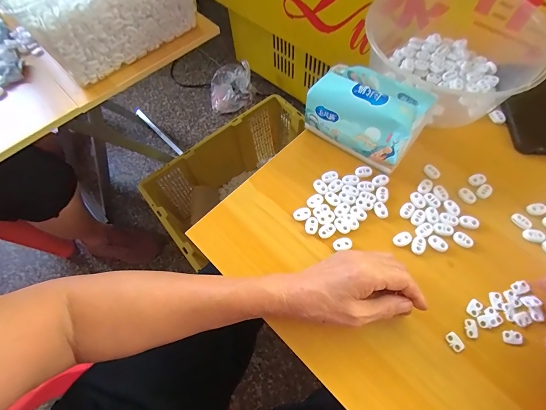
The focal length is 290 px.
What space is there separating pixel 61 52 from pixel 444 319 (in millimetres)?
620

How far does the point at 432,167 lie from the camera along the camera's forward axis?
0.396 m

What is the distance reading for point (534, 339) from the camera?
30.3 centimetres

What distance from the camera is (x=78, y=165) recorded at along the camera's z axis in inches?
42.67

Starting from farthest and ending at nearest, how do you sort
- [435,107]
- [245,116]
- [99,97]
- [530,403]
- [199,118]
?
1. [199,118]
2. [245,116]
3. [99,97]
4. [435,107]
5. [530,403]

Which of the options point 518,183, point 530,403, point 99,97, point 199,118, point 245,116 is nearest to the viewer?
point 530,403

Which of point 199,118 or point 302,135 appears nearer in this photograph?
point 302,135

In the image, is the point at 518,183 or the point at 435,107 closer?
the point at 518,183

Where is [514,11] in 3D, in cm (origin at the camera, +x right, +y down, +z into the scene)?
(38.4, -30.7, 46.6)

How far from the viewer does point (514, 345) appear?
0.304 m

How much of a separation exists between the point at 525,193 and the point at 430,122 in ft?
0.494

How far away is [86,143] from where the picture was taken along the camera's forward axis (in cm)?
103.9

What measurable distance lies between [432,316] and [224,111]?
0.995 metres

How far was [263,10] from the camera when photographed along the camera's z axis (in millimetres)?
1424

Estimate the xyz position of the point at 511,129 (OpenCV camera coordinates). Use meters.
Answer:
(0.343, -0.109, 0.421)

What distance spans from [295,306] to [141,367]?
289mm

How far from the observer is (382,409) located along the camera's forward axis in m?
0.292

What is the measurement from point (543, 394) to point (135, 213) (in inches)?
38.97

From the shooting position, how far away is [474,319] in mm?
317

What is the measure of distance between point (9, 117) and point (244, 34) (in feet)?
2.845

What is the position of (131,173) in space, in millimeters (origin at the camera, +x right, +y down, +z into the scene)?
(-515, -115, 1065)

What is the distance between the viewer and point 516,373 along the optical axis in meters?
0.292

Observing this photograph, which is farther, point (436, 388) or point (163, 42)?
point (163, 42)
